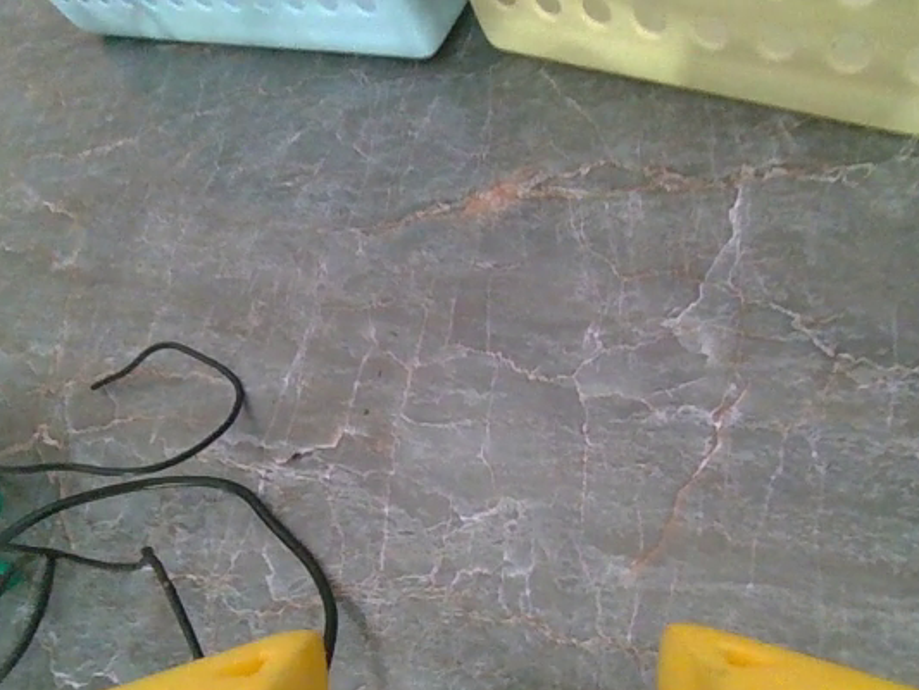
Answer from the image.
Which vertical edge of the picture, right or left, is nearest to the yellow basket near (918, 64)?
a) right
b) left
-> a
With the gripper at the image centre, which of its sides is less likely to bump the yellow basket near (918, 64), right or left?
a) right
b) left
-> b
